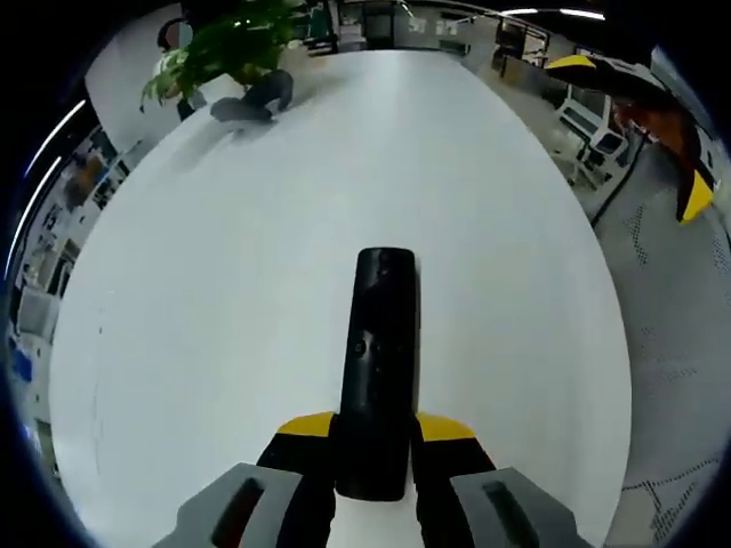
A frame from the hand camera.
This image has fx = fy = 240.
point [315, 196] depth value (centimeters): 20.2
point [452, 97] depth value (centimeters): 32.8
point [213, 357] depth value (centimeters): 14.0
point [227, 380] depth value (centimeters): 13.3
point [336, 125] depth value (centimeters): 27.3
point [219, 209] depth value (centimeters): 21.0
